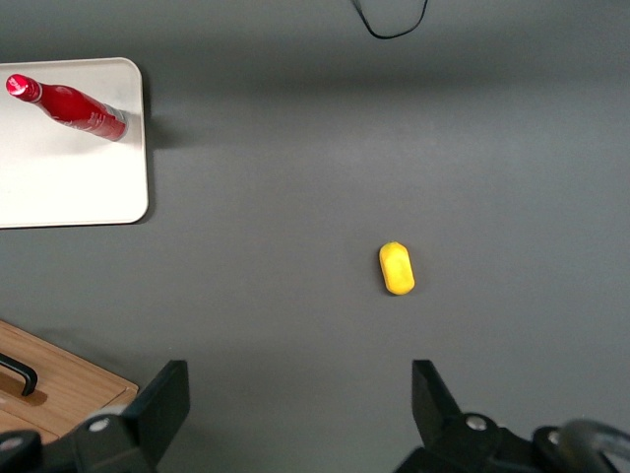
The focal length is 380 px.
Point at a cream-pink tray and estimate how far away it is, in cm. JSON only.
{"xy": [59, 177], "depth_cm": 62.7}
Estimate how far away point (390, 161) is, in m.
0.611
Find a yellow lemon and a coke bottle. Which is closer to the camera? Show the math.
Yellow lemon: at (397, 268), depth ≈ 57.2 cm
Coke bottle: at (69, 103), depth ≈ 48.6 cm
Comparison: 48.6 < 57.2
Closer: coke bottle
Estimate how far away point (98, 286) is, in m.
0.635
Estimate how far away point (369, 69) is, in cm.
60.6
